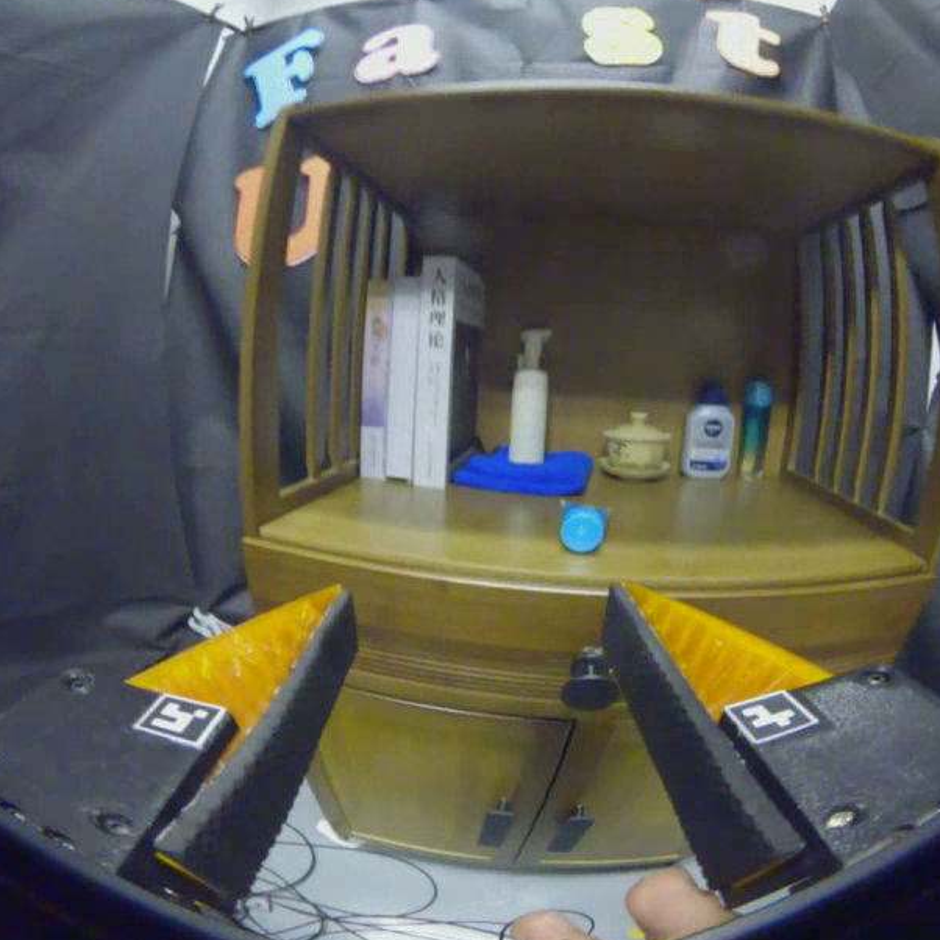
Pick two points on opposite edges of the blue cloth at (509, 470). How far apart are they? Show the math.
True size ≈ 14.1 cm
Opposite edges: (460, 467), (589, 475)
Size in the image = √((589 − 460)² + (475 − 467)²) = 129 px
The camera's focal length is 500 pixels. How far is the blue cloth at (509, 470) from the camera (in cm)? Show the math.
Distance from the camera = focal length × true size ÷ size in the image = 500 × 14.1 ÷ 129 = 54.7 cm
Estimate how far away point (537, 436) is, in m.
0.61
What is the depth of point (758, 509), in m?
0.45
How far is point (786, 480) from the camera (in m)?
0.55
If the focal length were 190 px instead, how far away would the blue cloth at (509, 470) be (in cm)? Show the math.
Distance from the camera = focal length × true size ÷ size in the image = 190 × 14.1 ÷ 129 = 20.8 cm
